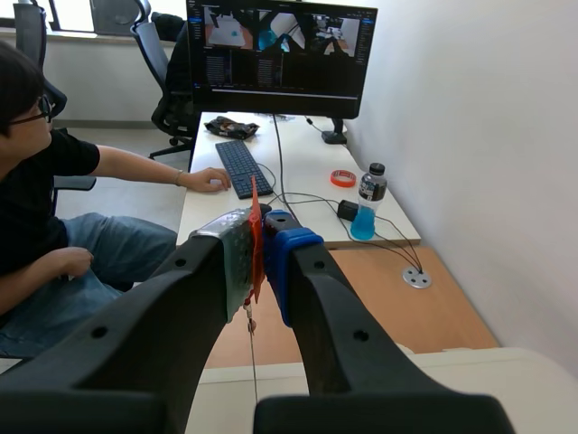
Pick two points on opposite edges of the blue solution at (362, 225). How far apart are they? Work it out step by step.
Real size: about 9.5 cm
Edges: (362, 206), (362, 239)
Size in pixels = 239 - 206 = 33 px
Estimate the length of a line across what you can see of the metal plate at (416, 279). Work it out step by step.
Real size: about 7.3 cm
Edges: (403, 273), (431, 283)
Size in pixels = sqrt((431 - 403)^2 + (283 - 273)^2) = 30 px
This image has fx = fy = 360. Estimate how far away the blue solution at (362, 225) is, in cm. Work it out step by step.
Distance from the camera = focal length * real size / size in pixels = 360 * 9.5 / 33 = 103.6 cm
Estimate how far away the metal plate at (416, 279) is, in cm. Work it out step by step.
Distance from the camera = focal length * real size / size in pixels = 360 * 7.3 / 30 = 87.6 cm
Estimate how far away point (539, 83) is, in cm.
65.5
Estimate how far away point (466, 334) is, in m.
0.78
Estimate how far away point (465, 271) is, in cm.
88.0
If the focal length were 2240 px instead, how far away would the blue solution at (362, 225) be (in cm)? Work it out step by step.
Distance from the camera = focal length * real size / size in pixels = 2240 * 9.5 / 33 = 644.8 cm
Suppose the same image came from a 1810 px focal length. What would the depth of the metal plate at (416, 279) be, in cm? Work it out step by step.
Distance from the camera = focal length * real size / size in pixels = 1810 * 7.3 / 30 = 440.4 cm
